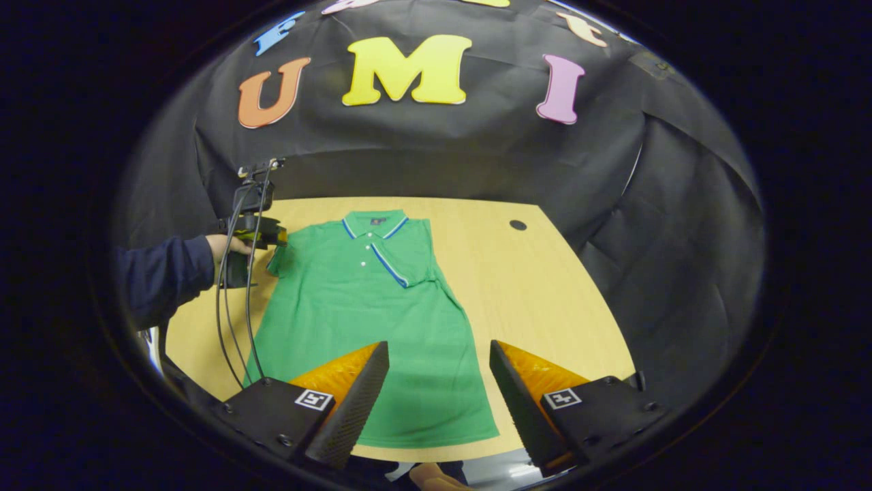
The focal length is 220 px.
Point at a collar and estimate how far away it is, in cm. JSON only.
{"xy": [364, 222], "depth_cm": 58.4}
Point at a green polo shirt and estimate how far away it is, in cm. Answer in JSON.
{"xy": [362, 294], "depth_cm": 39.0}
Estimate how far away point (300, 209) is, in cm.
61.7
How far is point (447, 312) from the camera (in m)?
0.375
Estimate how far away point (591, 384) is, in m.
0.063
